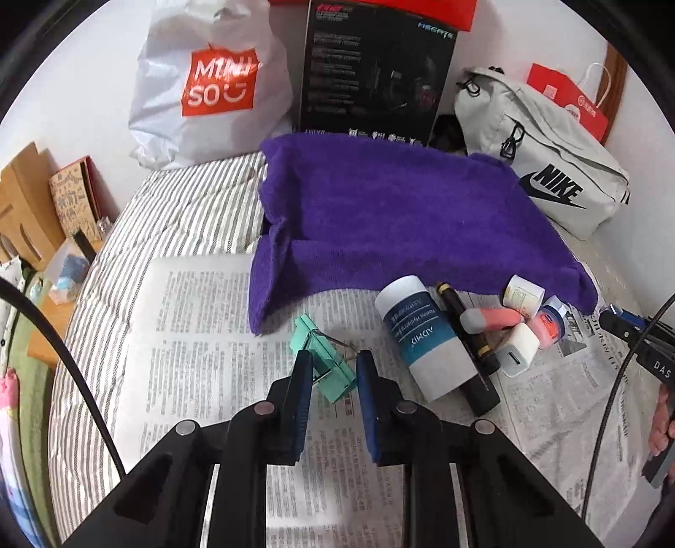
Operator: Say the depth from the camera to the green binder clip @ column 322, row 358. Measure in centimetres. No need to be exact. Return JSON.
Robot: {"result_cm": 13}
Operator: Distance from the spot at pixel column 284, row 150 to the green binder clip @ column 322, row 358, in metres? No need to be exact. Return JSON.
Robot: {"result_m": 0.23}
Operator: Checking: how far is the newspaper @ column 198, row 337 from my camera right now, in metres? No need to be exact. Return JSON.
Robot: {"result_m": 0.16}
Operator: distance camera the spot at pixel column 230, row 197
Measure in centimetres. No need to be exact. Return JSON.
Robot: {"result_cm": 25}
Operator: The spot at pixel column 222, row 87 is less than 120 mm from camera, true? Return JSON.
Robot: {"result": false}
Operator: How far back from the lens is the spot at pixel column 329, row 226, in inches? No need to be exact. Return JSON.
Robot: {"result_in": 9}
